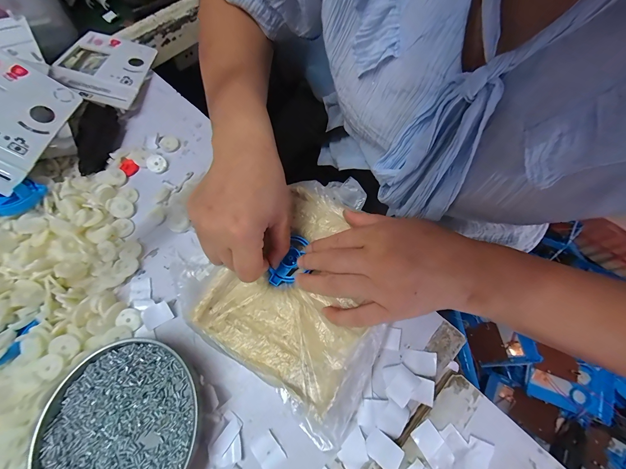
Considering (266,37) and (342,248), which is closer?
(342,248)

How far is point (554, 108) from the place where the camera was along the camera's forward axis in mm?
154

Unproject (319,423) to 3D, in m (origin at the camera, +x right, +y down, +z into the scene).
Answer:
(0.005, 0.148, 0.207)

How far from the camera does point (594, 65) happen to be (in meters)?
0.136

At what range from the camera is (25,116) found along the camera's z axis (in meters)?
0.292

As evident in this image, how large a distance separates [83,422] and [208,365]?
107 mm

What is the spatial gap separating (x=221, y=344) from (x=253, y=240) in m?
0.106

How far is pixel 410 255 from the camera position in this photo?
0.664 feet

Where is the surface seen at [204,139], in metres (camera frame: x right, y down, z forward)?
(-0.149, -0.131, 0.363)

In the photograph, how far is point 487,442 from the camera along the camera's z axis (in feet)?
0.708

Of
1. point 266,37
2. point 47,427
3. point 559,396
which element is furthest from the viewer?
point 559,396

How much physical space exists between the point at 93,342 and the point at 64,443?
0.079 meters

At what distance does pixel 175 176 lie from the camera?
13.37 inches

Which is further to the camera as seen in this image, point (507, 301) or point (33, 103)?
point (33, 103)

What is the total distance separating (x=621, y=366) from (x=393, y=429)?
0.560 ft

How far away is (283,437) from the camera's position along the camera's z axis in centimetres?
23.2

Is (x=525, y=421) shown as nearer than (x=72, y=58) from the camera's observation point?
No

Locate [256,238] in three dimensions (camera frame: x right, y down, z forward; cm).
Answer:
(-4.4, 0.3, 20.5)

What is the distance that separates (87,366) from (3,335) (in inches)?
3.19

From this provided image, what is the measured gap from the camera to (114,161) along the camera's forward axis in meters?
0.341

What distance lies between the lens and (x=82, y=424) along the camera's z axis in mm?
229

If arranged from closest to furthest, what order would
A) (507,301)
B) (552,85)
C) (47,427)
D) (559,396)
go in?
(552,85), (507,301), (47,427), (559,396)

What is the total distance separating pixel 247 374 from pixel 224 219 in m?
0.155
